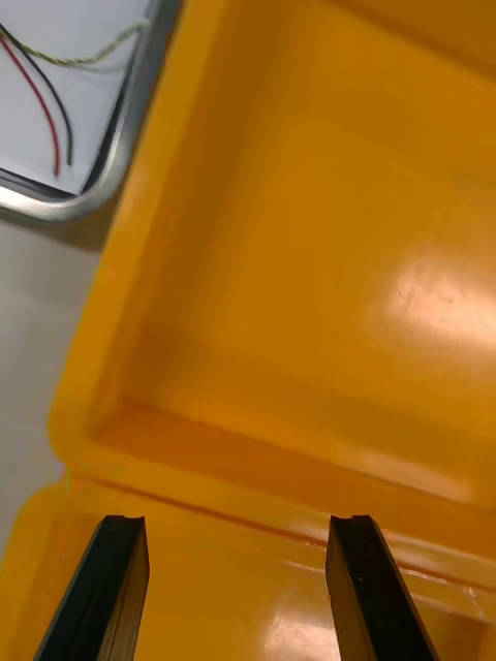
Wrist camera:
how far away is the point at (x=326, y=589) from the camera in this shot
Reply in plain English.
It's roughly 27.3 centimeters from the lens.

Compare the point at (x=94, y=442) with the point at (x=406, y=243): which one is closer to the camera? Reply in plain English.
It looks like the point at (x=94, y=442) is nearer.

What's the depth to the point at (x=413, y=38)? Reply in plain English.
24.6 centimeters, roughly.

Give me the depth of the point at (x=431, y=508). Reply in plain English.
That's 25.1 centimeters.

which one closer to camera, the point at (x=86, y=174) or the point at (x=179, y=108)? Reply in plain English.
The point at (x=179, y=108) is closer.

